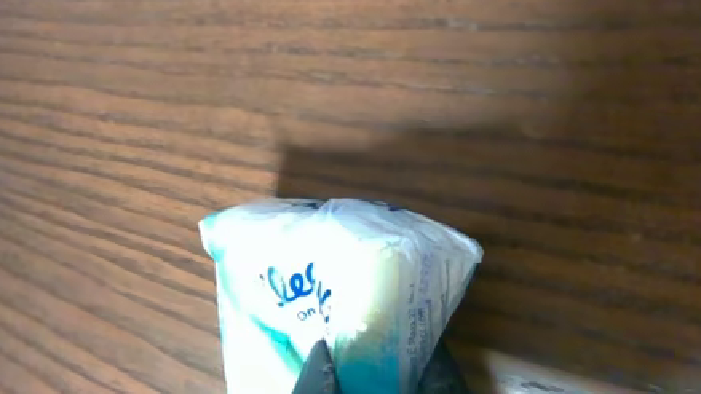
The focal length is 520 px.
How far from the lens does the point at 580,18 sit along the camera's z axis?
0.09 m

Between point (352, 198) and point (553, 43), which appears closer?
point (553, 43)

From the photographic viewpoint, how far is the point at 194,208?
130 mm

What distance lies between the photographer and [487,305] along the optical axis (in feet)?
0.32

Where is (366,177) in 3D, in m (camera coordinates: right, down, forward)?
(0.003, -0.004, 0.107)

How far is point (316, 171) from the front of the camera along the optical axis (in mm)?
112

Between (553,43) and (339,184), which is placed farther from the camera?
(339,184)

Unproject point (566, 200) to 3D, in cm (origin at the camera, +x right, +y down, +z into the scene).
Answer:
(3.8, 0.1, 9.0)

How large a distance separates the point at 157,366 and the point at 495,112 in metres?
0.11

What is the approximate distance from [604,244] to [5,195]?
0.17 m

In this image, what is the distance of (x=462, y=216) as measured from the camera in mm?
99

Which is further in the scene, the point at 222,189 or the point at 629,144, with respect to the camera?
the point at 222,189

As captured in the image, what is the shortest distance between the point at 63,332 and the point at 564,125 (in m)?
0.16

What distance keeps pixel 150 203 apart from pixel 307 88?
2.22 inches

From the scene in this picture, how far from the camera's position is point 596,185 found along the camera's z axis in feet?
0.28

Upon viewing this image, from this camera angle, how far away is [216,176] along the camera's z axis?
125 mm

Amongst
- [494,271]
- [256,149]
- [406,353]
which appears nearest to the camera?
[406,353]

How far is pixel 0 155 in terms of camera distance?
0.540 feet

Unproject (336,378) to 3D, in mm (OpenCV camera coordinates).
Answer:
(-2, 27, 76)

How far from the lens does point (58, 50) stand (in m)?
0.15

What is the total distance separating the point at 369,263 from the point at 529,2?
0.05m

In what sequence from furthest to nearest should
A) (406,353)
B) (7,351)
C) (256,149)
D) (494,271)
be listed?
1. (7,351)
2. (256,149)
3. (494,271)
4. (406,353)

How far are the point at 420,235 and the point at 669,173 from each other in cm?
4.1
